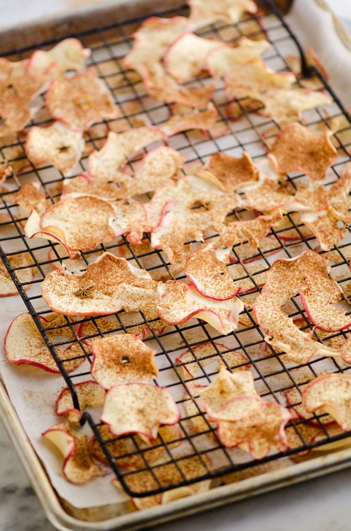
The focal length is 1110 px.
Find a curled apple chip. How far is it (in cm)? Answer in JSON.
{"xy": [99, 288], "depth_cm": 65.9}
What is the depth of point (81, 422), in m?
0.617
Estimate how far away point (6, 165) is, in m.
0.749
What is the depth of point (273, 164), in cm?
73.8
